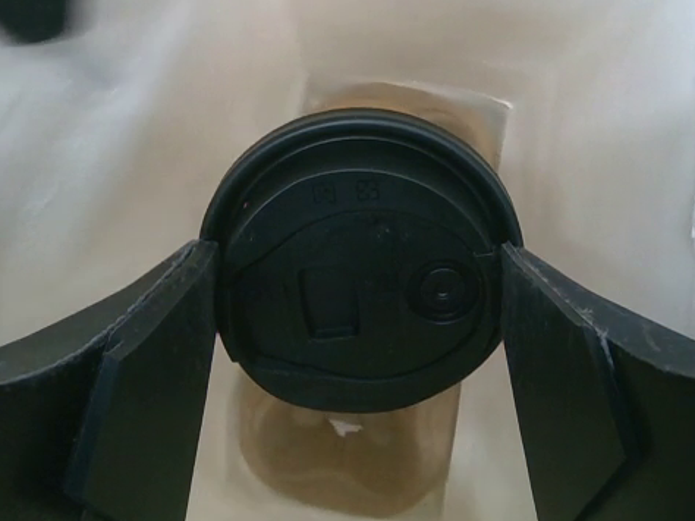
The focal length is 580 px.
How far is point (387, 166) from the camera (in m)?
0.136
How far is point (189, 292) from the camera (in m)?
0.117
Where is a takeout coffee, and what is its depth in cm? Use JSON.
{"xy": [361, 273], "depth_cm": 14.2}
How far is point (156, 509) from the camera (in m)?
0.100
